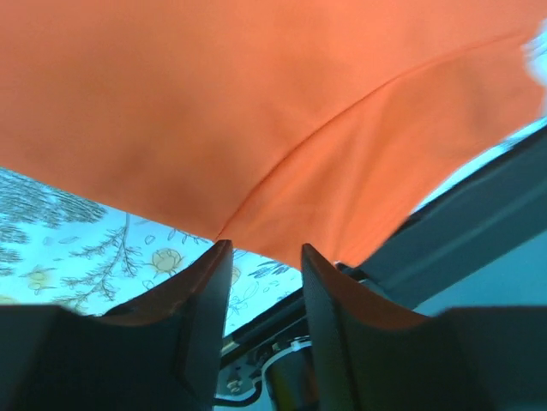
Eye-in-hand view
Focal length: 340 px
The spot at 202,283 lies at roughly 93 mm from the camera.
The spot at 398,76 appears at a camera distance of 154 mm.
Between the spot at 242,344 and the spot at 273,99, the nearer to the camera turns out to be the spot at 273,99.
